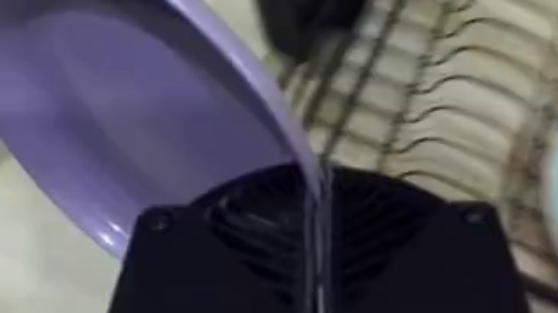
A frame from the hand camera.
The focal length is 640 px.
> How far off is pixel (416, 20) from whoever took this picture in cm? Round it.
Measured from the camera, pixel (416, 20) is 54 cm away.
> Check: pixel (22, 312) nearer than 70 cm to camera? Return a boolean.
true
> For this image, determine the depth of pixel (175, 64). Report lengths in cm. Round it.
From the viewpoint of this photo, pixel (175, 64) is 23 cm away.
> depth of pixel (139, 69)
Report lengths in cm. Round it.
The estimated depth of pixel (139, 69) from the camera is 23 cm.
